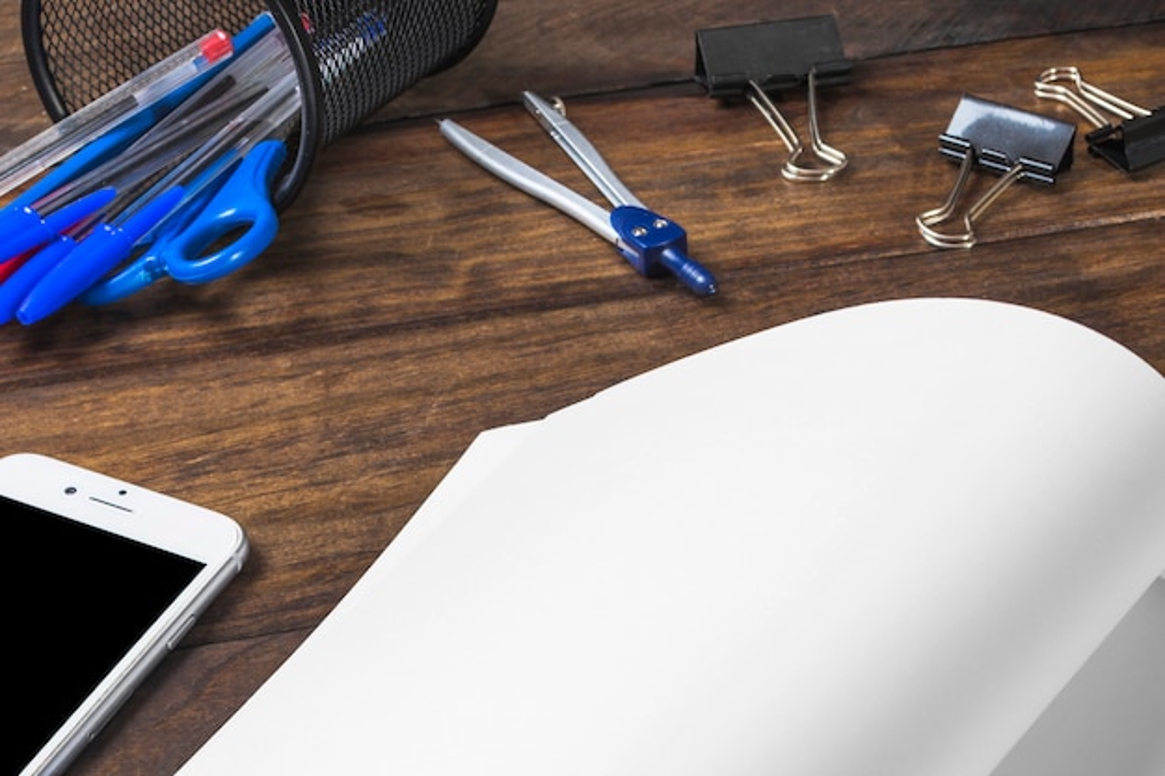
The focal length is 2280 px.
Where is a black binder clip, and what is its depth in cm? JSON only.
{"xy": [778, 71], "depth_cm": 66.5}
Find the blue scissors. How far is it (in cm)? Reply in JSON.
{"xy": [207, 231], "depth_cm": 60.3}
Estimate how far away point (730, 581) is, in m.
0.442
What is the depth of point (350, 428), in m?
0.563
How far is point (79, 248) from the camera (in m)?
0.590
